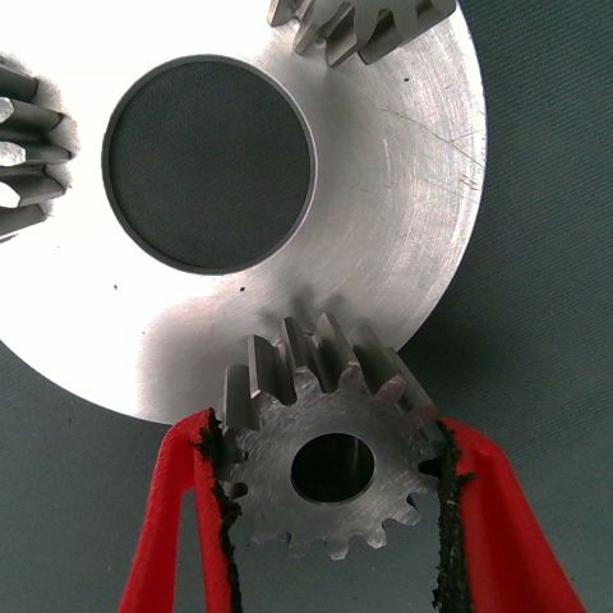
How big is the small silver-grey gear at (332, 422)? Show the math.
Physical span ~ 4.3 cm
Endpoints: (328, 548), (336, 323)
Apparent span = sqrt((336 - 328)**2 + (548 - 323)**2) = 225 px
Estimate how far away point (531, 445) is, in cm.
15.6
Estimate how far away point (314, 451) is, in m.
0.092
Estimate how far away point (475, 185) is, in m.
0.124
